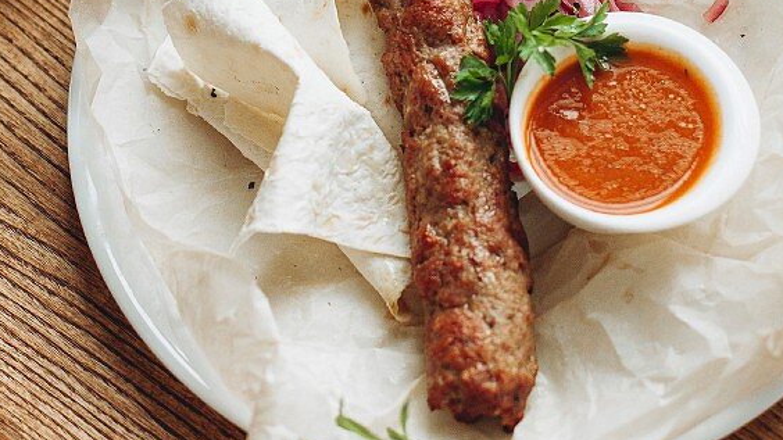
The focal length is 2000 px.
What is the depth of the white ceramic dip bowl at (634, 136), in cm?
58.0
